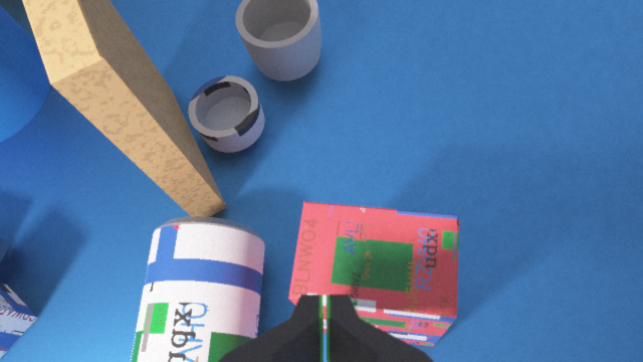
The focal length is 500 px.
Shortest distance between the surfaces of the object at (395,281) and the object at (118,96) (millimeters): 67
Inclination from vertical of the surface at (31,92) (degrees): 0
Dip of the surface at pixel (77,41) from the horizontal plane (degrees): 0
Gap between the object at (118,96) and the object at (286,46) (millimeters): 52
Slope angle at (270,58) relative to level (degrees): 87
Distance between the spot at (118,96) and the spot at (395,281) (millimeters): 113
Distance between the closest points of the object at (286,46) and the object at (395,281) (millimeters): 115
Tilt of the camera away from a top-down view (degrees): 25
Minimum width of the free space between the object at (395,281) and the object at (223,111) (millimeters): 85
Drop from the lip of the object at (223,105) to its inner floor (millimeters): 15
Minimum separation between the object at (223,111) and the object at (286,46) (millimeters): 15
